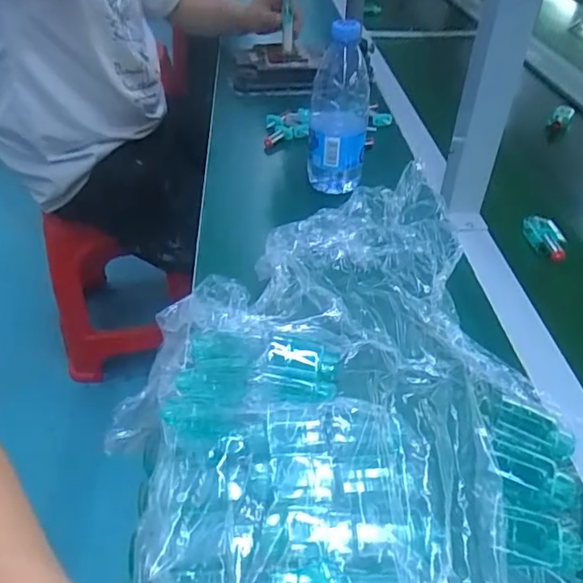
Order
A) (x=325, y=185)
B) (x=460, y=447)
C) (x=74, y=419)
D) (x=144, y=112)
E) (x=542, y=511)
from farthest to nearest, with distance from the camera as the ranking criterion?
(x=74, y=419) > (x=144, y=112) > (x=325, y=185) > (x=460, y=447) > (x=542, y=511)

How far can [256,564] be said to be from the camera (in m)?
0.331

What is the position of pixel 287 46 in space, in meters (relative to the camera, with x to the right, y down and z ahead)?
(-0.007, -0.477, 1.036)

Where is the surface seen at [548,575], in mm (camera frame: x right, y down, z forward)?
(157, 174, 326)

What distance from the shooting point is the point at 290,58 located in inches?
38.27

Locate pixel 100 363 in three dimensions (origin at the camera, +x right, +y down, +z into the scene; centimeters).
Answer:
(-48.0, 18.2, 133.8)

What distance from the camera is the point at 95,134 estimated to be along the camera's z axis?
97.7 centimetres

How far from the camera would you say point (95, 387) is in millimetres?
1388

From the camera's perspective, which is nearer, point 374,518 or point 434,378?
point 374,518

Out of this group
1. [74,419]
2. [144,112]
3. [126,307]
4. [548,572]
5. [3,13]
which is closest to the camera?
[548,572]

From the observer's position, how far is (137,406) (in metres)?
0.509

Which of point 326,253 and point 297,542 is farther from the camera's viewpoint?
point 326,253

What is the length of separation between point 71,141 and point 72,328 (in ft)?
1.717

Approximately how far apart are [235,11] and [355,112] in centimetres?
43.6

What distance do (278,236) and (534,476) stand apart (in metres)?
0.319

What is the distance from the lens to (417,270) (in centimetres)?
52.4

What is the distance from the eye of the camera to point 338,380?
0.433 metres

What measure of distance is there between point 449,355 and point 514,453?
0.098 meters

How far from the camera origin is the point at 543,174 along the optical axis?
1.346m

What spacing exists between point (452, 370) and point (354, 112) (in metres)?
0.374

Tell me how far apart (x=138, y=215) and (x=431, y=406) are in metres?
0.772

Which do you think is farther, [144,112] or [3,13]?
[144,112]

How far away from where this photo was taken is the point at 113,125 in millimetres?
976
